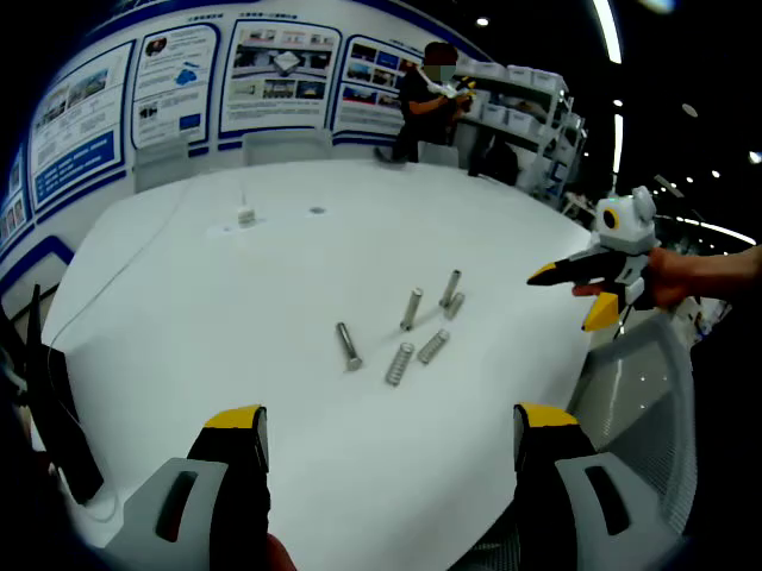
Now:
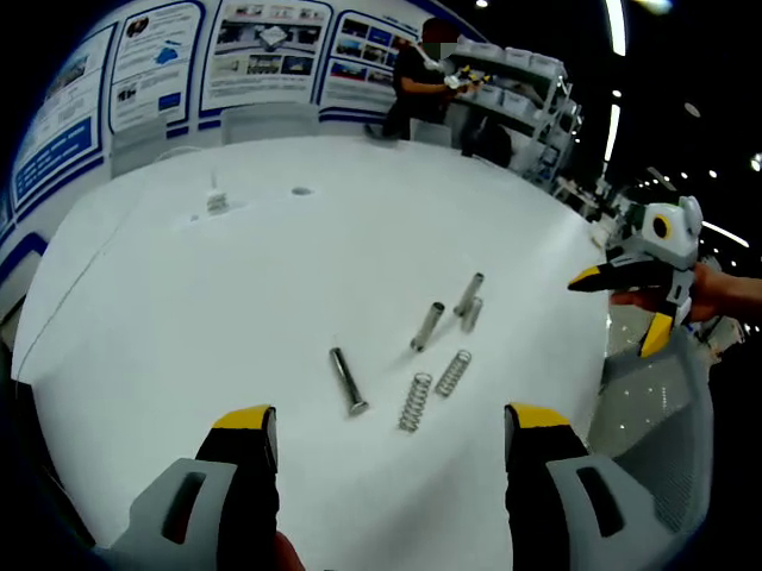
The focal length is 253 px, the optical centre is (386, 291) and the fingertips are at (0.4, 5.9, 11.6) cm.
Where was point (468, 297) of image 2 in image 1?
[450, 292]
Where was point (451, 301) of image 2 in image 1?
[438, 296]
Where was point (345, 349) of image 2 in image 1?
[347, 324]
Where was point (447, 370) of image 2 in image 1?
[427, 343]
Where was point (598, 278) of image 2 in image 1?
[555, 273]
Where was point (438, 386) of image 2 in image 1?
[420, 354]
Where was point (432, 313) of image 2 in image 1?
[413, 296]
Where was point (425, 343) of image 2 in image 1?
[412, 324]
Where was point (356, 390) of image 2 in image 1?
[354, 351]
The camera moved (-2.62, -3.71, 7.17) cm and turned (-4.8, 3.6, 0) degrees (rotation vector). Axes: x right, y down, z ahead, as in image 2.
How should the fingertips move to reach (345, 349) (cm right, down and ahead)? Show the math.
In image 1: (347, 324)
Lens distortion: small
With the camera's turn undone = (347, 324) rotated by (4.8, -3.6, 0) degrees = (331, 303)
Parallax in y = 303 − 349 = -46 px
Pixels from centre = 303 − 291 = 12 px
Depth = (focal length × move down − pixels from centre × move ahead) / parallax = (253 × (-3.71) − 12 × 7.17) / (-46) = (-938.63 − 86.04) / (-46) = -1024.67 / (-46) = 22.3 cm
Right of the camera ≈ -3.7 cm
Down from the camera ≈ 5.2 cm
From the fingertips = (right, down, depth) − fingertips = (-3.7, 5.2, 22.3) − (0.4, 5.9, 11.6) = (-4.1, -0.7, 10.7) cm
Between the fingers? no
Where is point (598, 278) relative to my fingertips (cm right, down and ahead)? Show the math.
In image 1: (555, 273)
Lens distortion: too large to triangulate
Estimated depth ≈ 21.3 cm
Right of the camera ≈ 24.1 cm
Down from the camera ≈ -1.5 cm
From the fingertips = (right, down, depth) − fingertips = (24.1, -1.5, 21.3) − (0.4, 5.9, 11.6) = (23.7, -7.4, 9.7) cm
Between the fingers? no
